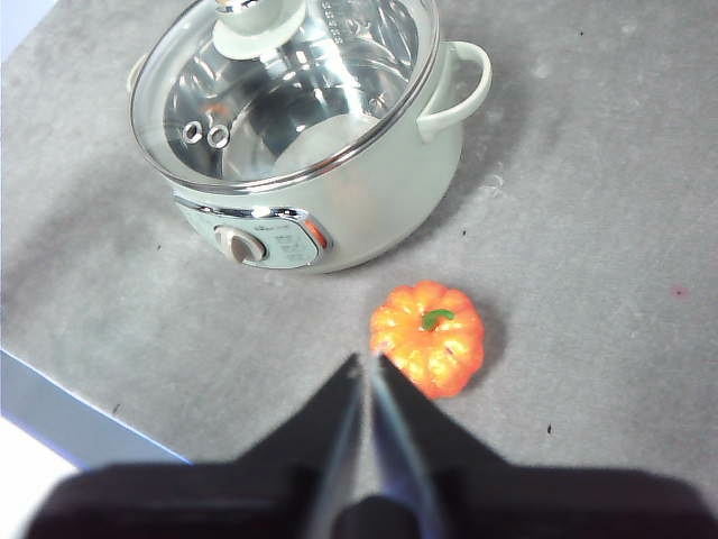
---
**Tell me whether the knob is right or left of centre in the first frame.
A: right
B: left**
B

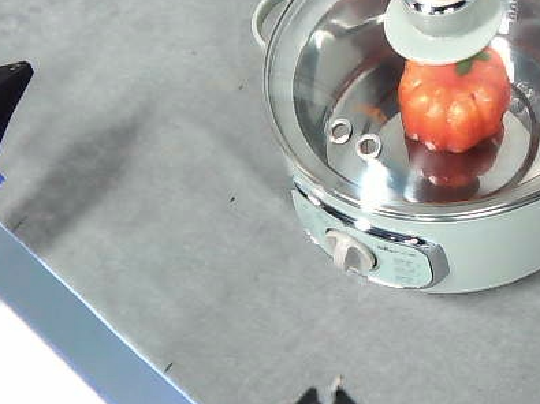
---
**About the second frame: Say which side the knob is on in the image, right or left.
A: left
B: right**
B

